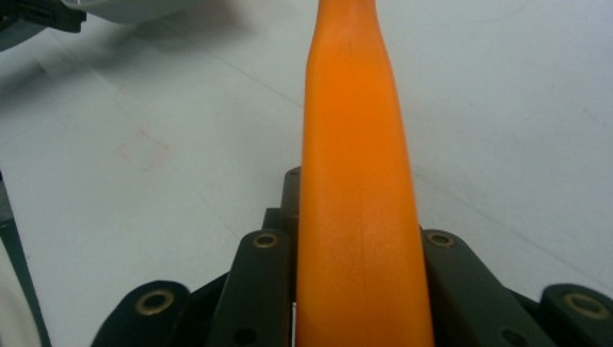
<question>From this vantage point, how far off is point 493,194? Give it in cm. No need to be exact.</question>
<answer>16</answer>
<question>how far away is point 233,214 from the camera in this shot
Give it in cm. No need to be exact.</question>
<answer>19</answer>
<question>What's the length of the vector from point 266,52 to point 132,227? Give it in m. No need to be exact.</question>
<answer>0.17</answer>
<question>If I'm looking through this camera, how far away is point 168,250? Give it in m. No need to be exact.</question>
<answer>0.18</answer>
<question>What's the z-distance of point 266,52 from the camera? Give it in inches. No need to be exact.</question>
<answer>11</answer>
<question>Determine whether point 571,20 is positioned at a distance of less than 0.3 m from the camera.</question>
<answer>yep</answer>
